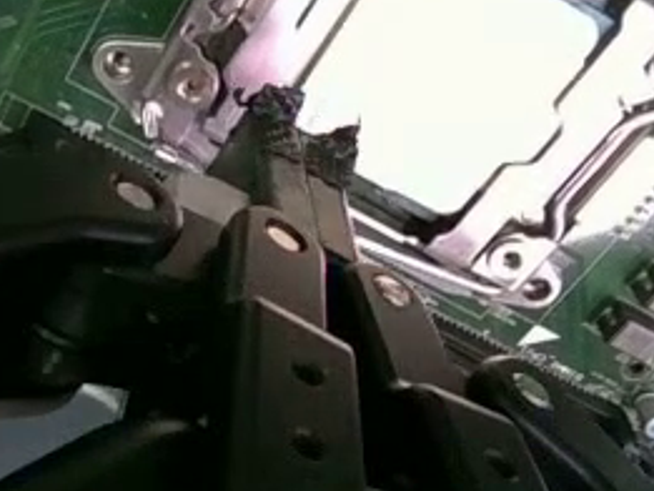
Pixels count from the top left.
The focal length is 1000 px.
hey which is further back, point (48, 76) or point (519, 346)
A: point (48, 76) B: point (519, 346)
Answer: B
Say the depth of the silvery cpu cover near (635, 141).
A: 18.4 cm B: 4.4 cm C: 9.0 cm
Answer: A
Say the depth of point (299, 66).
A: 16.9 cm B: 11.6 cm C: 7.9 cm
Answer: A
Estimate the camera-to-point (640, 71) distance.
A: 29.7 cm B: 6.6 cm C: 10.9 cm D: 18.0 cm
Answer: D
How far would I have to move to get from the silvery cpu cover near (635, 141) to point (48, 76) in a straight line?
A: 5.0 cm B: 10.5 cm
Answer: B
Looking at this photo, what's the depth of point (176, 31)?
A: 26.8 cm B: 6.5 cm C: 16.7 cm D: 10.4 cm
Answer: C
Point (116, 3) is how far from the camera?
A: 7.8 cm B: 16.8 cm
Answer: B
